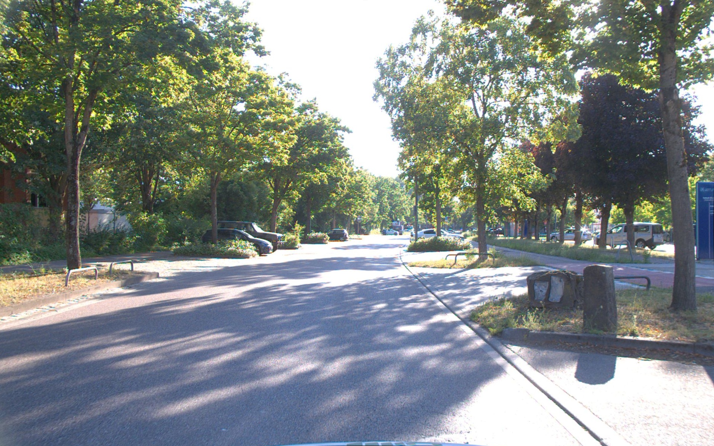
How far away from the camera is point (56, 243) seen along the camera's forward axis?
25618 mm

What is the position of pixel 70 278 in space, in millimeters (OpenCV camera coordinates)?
(-7552, 1464, 15528)

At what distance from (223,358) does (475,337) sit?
3.45 m

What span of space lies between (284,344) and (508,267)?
1431 centimetres

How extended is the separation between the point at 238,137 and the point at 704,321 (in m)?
25.2

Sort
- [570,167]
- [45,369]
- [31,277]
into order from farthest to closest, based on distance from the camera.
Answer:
[570,167]
[31,277]
[45,369]

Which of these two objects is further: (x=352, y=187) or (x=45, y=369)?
(x=352, y=187)

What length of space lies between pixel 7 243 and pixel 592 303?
21332mm

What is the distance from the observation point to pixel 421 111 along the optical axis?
22.7 meters

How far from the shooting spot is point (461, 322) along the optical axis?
9667mm

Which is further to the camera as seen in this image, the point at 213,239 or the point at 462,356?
the point at 213,239

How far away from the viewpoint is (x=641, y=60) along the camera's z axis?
443 inches

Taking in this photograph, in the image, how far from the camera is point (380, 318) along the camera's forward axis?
9.88m

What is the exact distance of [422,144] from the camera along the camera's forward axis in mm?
21592

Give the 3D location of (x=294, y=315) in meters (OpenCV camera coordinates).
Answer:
(-1.14, 1.53, 9.99)

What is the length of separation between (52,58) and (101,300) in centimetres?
732

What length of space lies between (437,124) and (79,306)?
43.0 ft

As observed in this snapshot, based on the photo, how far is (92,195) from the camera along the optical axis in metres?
79.8

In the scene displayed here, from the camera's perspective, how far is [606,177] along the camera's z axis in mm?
33147

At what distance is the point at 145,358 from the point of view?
6.74 metres

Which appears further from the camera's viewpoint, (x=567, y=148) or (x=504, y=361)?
(x=567, y=148)

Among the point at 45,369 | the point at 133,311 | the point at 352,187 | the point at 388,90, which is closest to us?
the point at 45,369

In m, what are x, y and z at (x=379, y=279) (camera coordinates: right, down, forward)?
(0.48, 1.64, 17.07)
